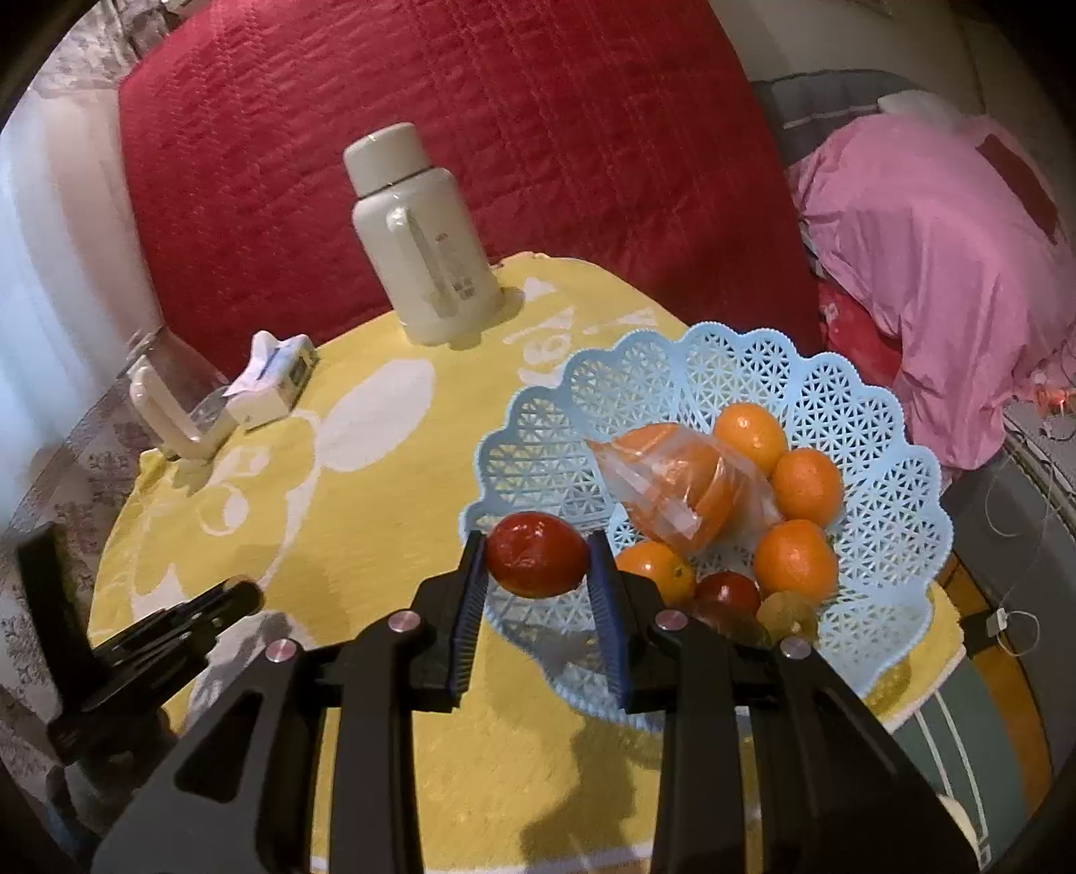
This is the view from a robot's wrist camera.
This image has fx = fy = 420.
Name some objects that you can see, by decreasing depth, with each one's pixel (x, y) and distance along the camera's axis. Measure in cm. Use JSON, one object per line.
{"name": "red quilted cover", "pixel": [850, 330], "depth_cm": 84.9}
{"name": "white thermos", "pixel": [411, 218], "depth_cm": 33.4}
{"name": "orange fruit", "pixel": [749, 429], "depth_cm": 18.8}
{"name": "blue plastic basket", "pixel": [855, 509], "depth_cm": 15.6}
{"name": "orange fruit", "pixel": [806, 484], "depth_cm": 15.5}
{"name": "orange fruit", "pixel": [682, 463], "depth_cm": 15.2}
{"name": "clear plastic bag", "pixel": [682, 487], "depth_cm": 14.5}
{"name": "orange fruit", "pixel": [674, 579], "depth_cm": 13.9}
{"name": "orange fruit", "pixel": [793, 555], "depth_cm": 13.4}

